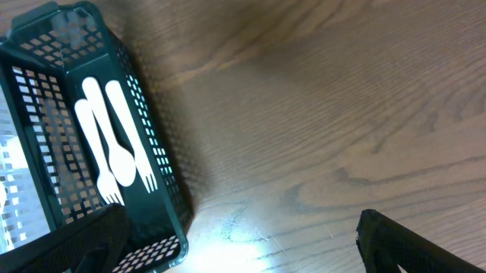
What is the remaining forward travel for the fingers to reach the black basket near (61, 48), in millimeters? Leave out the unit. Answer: 248
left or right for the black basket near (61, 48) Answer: left
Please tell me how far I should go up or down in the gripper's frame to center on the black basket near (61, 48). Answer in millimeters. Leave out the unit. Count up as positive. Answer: 43
